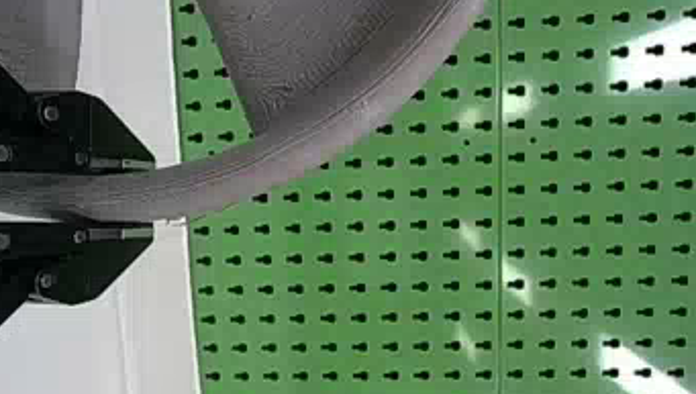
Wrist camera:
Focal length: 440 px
[request] Tell me how far into the scene pixel (474, 145) sits, measured from the camera. Report lengths in mm.
[reply] Around 678mm.
[request] Tell me how far into the scene pixel (503, 186) sits, measured from the camera. Report lengths in mm.
[reply] Around 682mm.
[request] Tell me how far into the scene pixel (570, 331) sits, measured from the camera. Report lengths in mm.
[reply] Around 701mm.
[request] Tell me how far into the scene pixel (578, 209) sits, measured from the camera. Report lengths in mm.
[reply] Around 683mm.
[request] Tell me how far into the scene pixel (603, 21) sits, measured from the camera. Report lengths in mm.
[reply] Around 654mm.
